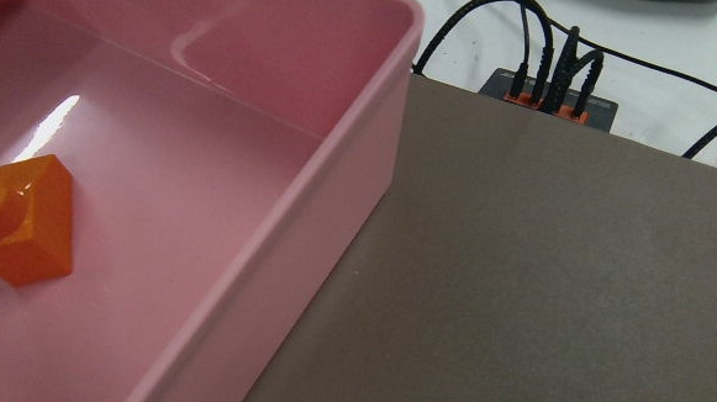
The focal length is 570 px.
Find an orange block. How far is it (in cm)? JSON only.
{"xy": [14, 209], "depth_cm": 24.7}
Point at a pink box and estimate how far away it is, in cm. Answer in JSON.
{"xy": [219, 107], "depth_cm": 32.6}
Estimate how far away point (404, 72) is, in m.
0.21
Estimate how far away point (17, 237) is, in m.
0.25
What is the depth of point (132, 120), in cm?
32.8
